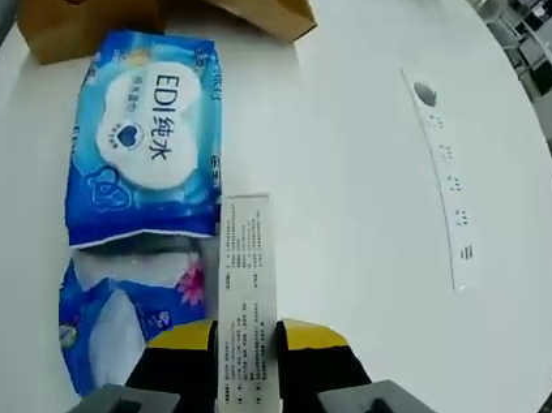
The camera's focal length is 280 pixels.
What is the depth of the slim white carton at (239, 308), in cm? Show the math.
Real size ≈ 2.6 cm
Edges: (218, 308), (276, 308)
Apparent size = 276 - 218 = 58 px
Distance from the camera = focal length × real size / apparent size = 280 × 2.6 / 58 = 12.6 cm
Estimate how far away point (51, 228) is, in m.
0.187
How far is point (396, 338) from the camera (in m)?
0.206
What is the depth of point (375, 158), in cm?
25.0
